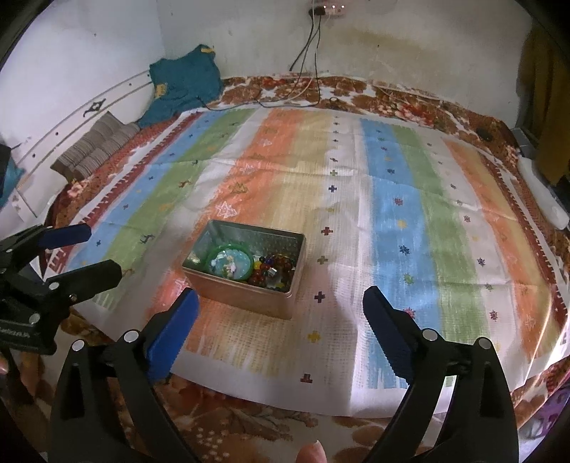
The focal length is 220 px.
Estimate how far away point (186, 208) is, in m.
0.40
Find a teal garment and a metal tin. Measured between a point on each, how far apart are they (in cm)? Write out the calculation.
Teal garment: pixel (191, 77), depth ≈ 82.5 cm
Metal tin: pixel (262, 240), depth ≈ 29.9 cm
Offset across the image ≈ 90.4 cm
Depth offset = 82.5 - 29.9 = 52.6 cm
Distance = √(offset across the image² + depth offset²) = √(90.4² + 52.6²) = 104.6 cm
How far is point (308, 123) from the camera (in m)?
0.62
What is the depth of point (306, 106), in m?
0.73
